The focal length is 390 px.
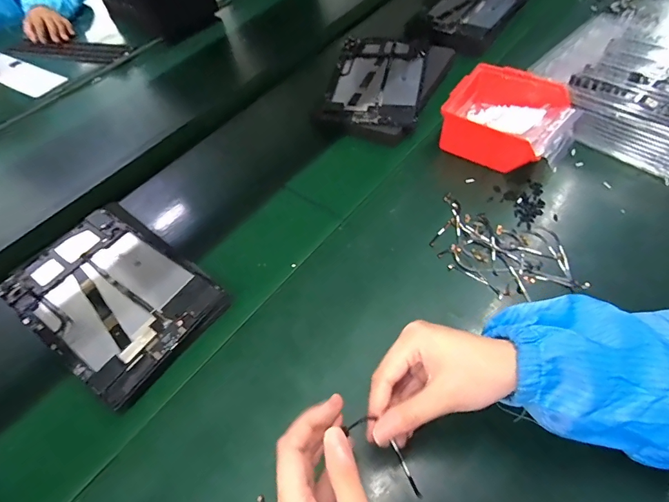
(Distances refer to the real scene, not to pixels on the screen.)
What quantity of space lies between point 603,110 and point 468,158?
16.6 cm

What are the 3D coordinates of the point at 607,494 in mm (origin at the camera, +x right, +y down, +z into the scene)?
(212, 190, 301)

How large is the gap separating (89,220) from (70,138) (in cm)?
75.9

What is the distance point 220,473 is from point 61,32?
93.8 centimetres

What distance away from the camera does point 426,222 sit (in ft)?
1.55

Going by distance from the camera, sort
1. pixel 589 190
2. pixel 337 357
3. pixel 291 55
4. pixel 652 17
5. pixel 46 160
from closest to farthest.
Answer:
pixel 337 357 → pixel 589 190 → pixel 652 17 → pixel 46 160 → pixel 291 55

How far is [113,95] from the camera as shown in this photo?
1.04 metres

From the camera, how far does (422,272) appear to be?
1.421 ft

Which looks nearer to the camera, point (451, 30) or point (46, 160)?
point (451, 30)

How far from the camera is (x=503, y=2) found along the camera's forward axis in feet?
2.25

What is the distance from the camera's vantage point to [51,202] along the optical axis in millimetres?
1131

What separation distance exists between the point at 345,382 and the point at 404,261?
149 mm

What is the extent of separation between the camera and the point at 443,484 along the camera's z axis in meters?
0.32

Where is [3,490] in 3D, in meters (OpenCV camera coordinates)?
(-0.315, 0.228, 0.368)

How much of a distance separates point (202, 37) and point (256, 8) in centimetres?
29.2

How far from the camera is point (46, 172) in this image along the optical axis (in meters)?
1.09

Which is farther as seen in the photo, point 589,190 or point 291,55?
point 291,55

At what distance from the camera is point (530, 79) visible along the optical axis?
1.663ft

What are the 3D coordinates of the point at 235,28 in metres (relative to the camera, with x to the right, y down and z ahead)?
(-0.285, -0.639, 1.111)

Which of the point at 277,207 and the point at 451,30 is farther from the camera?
the point at 451,30

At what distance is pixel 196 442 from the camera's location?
35.5cm

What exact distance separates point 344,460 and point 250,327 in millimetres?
211

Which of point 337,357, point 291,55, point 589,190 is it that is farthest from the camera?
point 291,55
